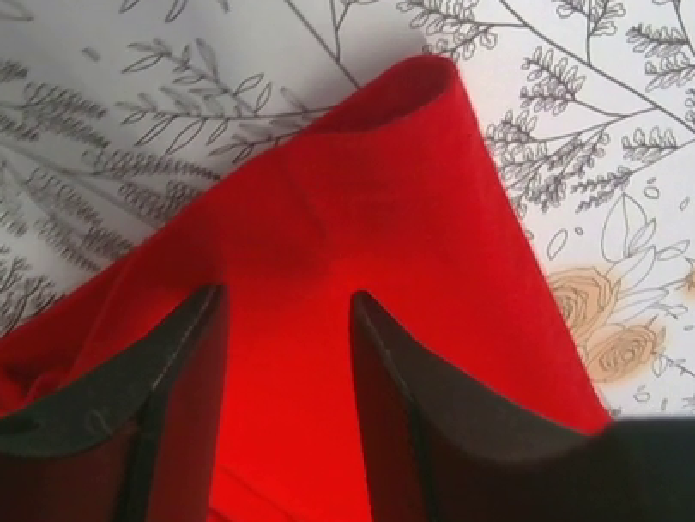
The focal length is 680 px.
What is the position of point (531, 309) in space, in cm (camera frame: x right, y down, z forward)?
(4.9, 1.3, 18.7)

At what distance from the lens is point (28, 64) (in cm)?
11.4

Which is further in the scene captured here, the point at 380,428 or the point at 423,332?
the point at 423,332

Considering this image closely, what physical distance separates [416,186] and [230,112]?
43mm

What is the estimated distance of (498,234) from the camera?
16.6cm

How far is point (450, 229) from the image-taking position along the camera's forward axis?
0.158m

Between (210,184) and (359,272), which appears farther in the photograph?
(359,272)

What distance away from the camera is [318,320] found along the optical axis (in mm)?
168

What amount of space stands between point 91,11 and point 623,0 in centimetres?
11.0

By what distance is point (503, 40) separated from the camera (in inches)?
5.60

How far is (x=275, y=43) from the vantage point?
127 mm

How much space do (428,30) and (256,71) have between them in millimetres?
36

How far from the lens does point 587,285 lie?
0.673 ft

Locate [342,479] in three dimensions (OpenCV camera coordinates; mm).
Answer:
(-2, 67, 212)

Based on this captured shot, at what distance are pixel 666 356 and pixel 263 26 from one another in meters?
0.191

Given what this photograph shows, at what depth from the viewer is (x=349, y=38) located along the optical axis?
0.131 m

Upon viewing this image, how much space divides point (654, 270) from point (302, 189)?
4.87 inches

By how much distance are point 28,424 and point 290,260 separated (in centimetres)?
8.6

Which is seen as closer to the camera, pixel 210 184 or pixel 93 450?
pixel 93 450

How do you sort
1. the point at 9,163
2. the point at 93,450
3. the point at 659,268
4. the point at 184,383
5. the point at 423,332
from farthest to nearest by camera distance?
the point at 659,268 > the point at 423,332 > the point at 9,163 > the point at 184,383 > the point at 93,450

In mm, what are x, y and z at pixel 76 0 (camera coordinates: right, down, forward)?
(-47, -45, 110)

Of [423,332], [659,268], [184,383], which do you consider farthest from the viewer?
[659,268]

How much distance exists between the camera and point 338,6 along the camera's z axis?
12.6 cm
